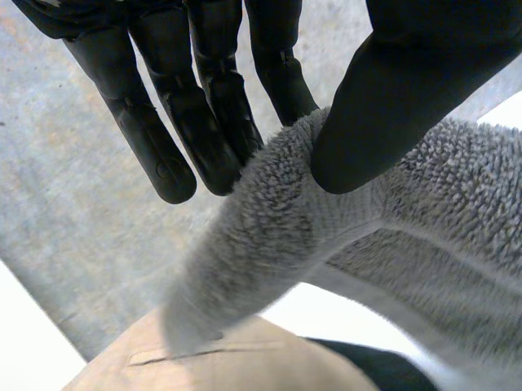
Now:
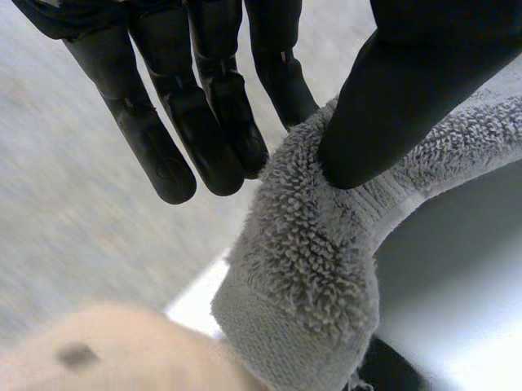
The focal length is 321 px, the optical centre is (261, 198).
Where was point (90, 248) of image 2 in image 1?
[155, 224]
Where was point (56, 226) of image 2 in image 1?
[133, 202]
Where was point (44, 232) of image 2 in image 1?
[123, 205]
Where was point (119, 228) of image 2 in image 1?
[180, 212]
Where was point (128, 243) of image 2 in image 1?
[185, 225]
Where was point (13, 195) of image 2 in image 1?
[106, 171]
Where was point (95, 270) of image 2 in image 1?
[155, 243]
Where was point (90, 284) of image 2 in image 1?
[150, 253]
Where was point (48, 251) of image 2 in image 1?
[123, 220]
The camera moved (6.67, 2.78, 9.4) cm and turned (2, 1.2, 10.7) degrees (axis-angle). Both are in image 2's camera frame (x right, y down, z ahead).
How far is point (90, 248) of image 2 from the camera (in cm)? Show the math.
Same point in image 1: (155, 224)
Lens distortion: small
With the camera's turn undone = (155, 224) rotated by (-2, -1.2, -10.7) degrees = (155, 256)
Shift in x = 155 - 90 = 65 px
Pixels from centre = 155 - 261 = -106 px
Depth = (focal length * move right - pixels from centre * move ahead) / shift = (321 * 6.67 - (-106) * 9.4) / 65 = (2141.07 - (-996.4)) / 65 = 3137.47 / 65 = 48.3 cm
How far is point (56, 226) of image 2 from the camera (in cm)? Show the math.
Same point in image 1: (133, 202)
Lens distortion: small
With the camera's turn undone = (133, 202) rotated by (-2, -1.2, -10.7) degrees = (129, 238)
Shift in x = 129 - 56 = 73 px
Pixels from centre = 129 - 261 = -132 px
Depth = (focal length * move right - pixels from centre * move ahead) / shift = (321 * 6.67 - (-132) * 9.4) / 73 = (2141.07 - (-1240.8)) / 73 = 3381.87 / 73 = 46.3 cm
